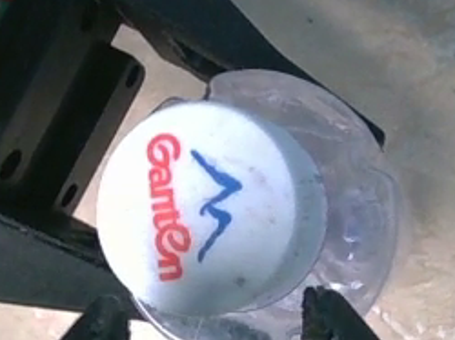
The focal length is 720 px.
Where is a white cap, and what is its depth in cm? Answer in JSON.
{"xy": [212, 202], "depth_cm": 10.3}
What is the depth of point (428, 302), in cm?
26.1
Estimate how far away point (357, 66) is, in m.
0.288
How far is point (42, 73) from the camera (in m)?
0.163
